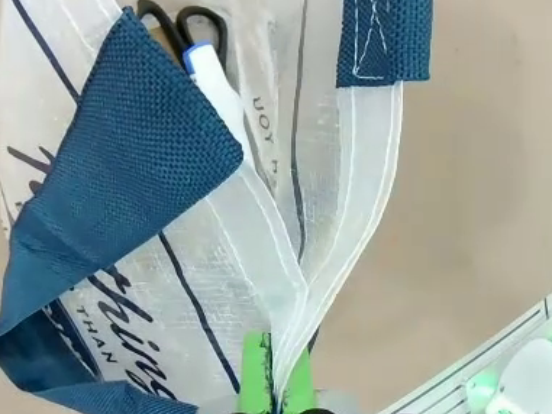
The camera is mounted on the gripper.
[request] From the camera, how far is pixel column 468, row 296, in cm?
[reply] 48.4 cm
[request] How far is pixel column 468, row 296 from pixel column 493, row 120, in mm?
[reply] 171 mm
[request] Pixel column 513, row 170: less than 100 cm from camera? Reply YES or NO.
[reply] YES
